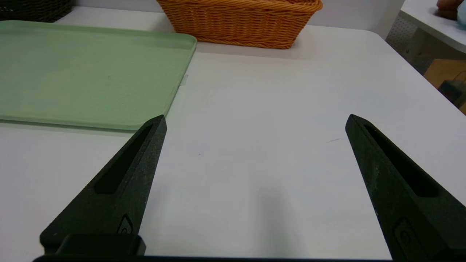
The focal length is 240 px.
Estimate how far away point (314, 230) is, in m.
0.19
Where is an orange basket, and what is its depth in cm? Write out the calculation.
Location: (251, 23)
Opposite edges: (172, 24), (305, 24)
Size in pixels = 305 - 172 = 133 px
True size: about 24.2 cm
Distance from the camera = focal length * true size / size in pixels = 240 * 24.2 / 133 = 43.7 cm
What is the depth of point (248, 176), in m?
0.23
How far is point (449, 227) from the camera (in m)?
0.06
